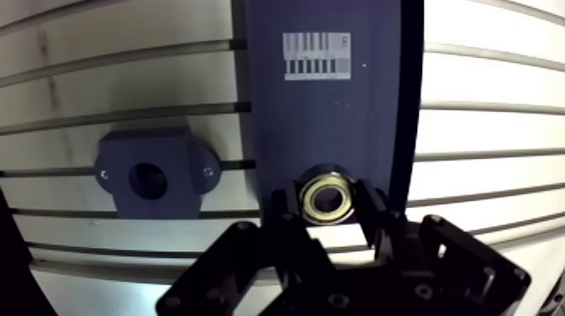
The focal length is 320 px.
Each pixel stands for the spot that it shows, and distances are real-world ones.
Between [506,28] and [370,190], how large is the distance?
22.1cm

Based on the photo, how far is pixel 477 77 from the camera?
0.238m

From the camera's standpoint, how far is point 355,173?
0.886ft

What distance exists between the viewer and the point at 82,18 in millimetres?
212

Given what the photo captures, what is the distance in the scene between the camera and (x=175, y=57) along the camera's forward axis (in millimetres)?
232

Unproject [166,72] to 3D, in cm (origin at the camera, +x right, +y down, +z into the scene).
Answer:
(-8.1, -6.9, 23.6)

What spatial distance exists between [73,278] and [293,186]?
1.038 ft

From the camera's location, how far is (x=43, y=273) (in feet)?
1.039

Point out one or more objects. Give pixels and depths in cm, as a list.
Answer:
- barcode label (317, 55): 22.8 cm
- bearing (328, 180): 16.9 cm
- dark rectangular tray (328, 109): 24.6 cm
- dark housing (118, 186): 25.0 cm

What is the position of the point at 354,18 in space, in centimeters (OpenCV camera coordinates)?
(6.2, -10.5, 21.6)

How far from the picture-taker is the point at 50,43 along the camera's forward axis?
8.59 inches

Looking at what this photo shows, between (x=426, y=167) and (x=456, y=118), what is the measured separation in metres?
0.054

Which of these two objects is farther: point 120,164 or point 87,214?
point 87,214

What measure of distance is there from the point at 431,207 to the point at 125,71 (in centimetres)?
30.7

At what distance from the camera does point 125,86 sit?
0.786 feet

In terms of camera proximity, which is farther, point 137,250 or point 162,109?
point 137,250

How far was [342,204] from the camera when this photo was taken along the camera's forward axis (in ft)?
0.567

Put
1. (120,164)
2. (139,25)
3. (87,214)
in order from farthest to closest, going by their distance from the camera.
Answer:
(87,214), (120,164), (139,25)
